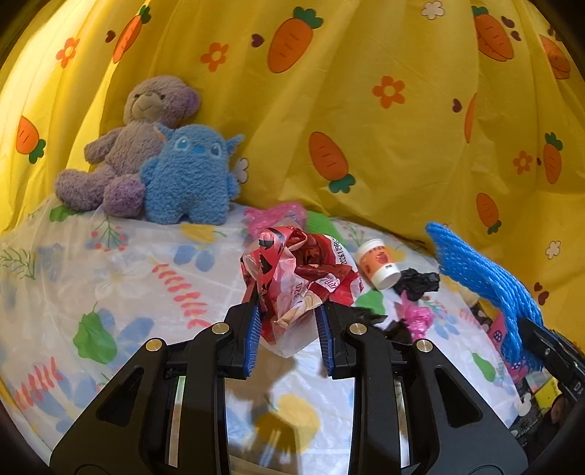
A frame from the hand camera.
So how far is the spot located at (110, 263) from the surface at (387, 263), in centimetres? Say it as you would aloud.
Forty-five centimetres
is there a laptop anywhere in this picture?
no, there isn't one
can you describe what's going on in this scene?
a black gripper is holding up a bunched red and white cloth over a surface covered in a colorful leaf and flower print. two plush toys sit at the back left in front of a yellow curtain with carrots and flowers on it. more items are scattered on the right, and another gripper there has something blue and fuzzy by it.
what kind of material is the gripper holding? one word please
cloth
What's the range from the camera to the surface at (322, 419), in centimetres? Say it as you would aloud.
Sixteen centimetres
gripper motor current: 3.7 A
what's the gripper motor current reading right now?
3.7 A
